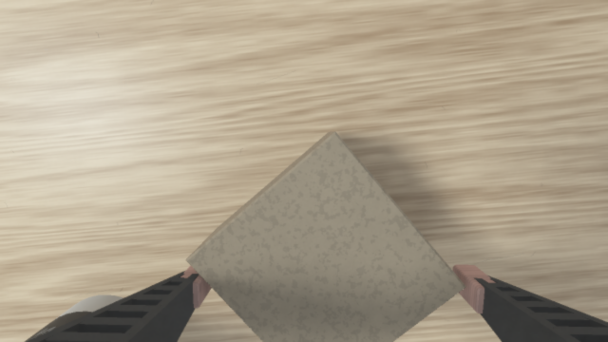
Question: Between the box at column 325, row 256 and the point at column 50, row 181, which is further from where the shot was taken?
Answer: the point at column 50, row 181

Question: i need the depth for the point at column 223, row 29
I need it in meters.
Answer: around 0.141m

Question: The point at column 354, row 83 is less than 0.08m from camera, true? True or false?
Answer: false

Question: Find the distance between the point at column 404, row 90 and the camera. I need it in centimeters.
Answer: around 14.3cm

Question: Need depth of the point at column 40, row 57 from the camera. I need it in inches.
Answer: around 5.7in

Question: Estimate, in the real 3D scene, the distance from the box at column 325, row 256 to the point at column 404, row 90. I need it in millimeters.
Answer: around 88mm

